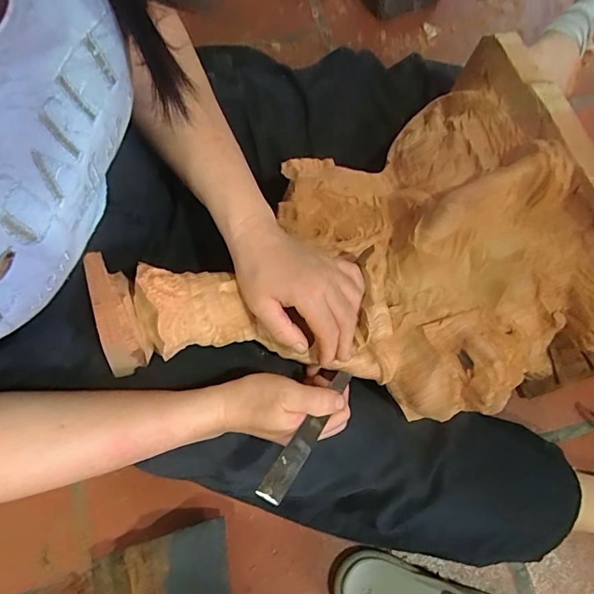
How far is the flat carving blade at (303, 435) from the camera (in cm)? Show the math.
Endpoints: (348, 372), (265, 500)
Real size ≈ 13.0 cm
Apparent size = √((348 − 265)² + (500 − 372)²) = 153 px
Focal length ≈ 460 px
Distance = focal length × real size / apparent size = 460 × 13.0 / 153 = 39.1 cm
